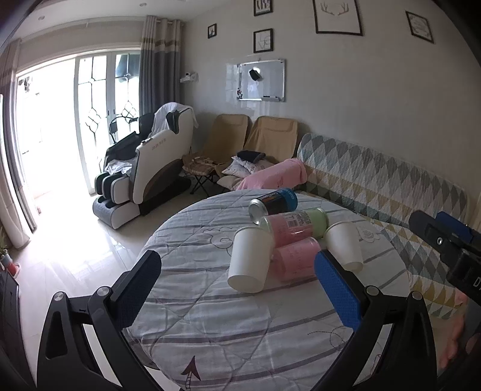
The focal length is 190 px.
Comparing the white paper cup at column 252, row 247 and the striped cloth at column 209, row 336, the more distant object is the white paper cup.
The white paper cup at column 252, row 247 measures 56 millimeters across.
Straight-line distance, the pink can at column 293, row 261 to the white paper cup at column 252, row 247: 62 millimeters.
